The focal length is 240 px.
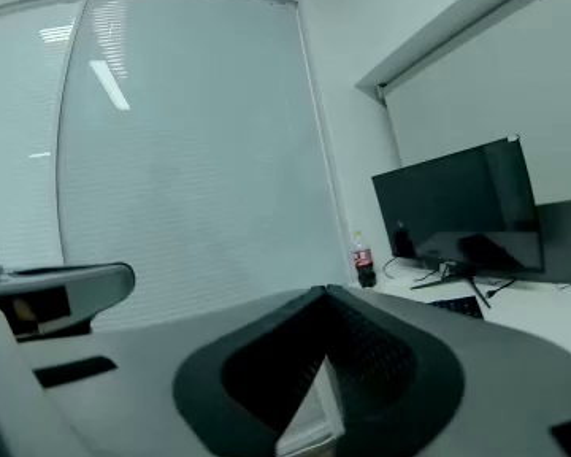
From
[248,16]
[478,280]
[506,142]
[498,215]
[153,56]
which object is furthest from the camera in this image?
[248,16]

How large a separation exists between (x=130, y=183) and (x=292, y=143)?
72.8 cm

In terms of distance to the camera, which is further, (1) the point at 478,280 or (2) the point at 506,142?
(1) the point at 478,280

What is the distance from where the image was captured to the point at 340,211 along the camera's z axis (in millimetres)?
1160

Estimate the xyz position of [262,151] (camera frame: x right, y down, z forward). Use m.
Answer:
(-0.111, -0.344, 1.059)

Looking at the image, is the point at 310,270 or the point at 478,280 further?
the point at 310,270

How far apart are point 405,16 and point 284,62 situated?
0.654 metres

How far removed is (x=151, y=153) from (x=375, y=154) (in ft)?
3.555

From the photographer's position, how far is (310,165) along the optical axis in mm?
1126

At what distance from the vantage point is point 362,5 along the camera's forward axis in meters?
0.902

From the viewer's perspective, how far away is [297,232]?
3.634 ft

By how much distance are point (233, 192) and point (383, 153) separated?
32.32 inches

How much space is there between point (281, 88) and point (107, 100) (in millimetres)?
820

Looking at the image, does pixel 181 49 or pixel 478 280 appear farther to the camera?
pixel 181 49

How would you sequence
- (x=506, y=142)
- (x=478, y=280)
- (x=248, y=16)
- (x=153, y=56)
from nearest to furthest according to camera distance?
1. (x=506, y=142)
2. (x=478, y=280)
3. (x=153, y=56)
4. (x=248, y=16)

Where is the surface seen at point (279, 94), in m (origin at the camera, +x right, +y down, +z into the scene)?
(-0.045, -0.660, 1.081)

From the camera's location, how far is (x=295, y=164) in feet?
3.626

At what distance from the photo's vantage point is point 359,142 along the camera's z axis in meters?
1.164

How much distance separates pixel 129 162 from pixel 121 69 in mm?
454

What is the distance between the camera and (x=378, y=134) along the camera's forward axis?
1.201 meters

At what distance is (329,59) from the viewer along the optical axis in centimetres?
111.8

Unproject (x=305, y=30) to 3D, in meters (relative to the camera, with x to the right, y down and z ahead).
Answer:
(0.077, -1.124, 1.092)

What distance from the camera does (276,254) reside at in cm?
108.1
